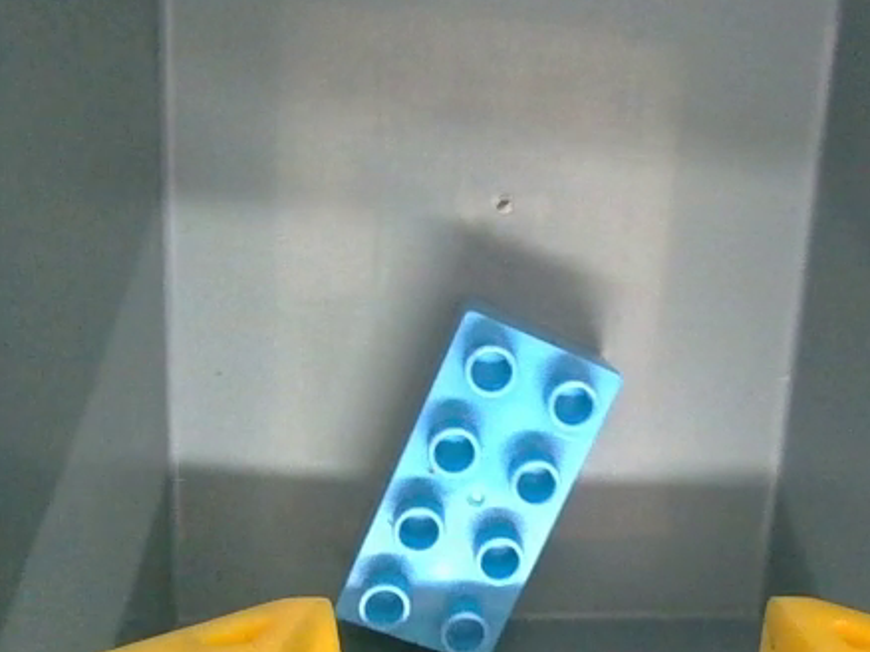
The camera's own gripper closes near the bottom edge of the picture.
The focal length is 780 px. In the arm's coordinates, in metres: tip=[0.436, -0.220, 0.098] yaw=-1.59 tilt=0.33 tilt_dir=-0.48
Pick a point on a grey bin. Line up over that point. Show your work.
Grey bin: at (225, 124)
Going straight down, the gripper lands at: (505, 495)
Error right in the image: about -0.049 m
Error up in the image: about 0.069 m
Image right, in the arm's axes = (cos(yaw), sin(yaw)) = (cos(-1.59), sin(-1.59)) = (-0.019, -1.000)
Image up, in the arm's axes = (-sin(yaw), cos(yaw)) = (1.000, -0.019)
Move = error right * image right + error up * image up = -0.049 * (-0.019, -1.000) + 0.069 * (1.000, -0.019) = (0.070, 0.048) m
Target = tip + move = (0.436, -0.220) + (0.070, 0.048) = (0.506, -0.172) m
Distance to move = sqrt(0.070^2 + 0.048^2) = 0.085 m
Lined up before the move (within 0.02 m)? 0.085 >= 0.02, so no
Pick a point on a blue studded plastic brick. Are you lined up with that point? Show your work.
Blue studded plastic brick: at (517, 406)
Going straight down, the gripper lands at: (505, 495)
Error right in the image: about 0.003 m
Error up in the image: about 0.017 m
Image right, in the arm's axes = (cos(yaw), sin(yaw)) = (cos(-1.59), sin(-1.59)) = (-0.019, -1.000)
Image up, in the arm's axes = (-sin(yaw), cos(yaw)) = (1.000, -0.019)
Move = error right * image right + error up * image up = 0.003 * (-0.019, -1.000) + 0.017 * (1.000, -0.019) = (0.017, -0.003) m
Target = tip + move = (0.436, -0.220) + (0.017, -0.003) = (0.453, -0.223) m
Distance to move = sqrt(0.017^2 + (-0.003)^2) = 0.017 m
Lined up (within 0.02 m)? 0.017 < 0.02, so yes
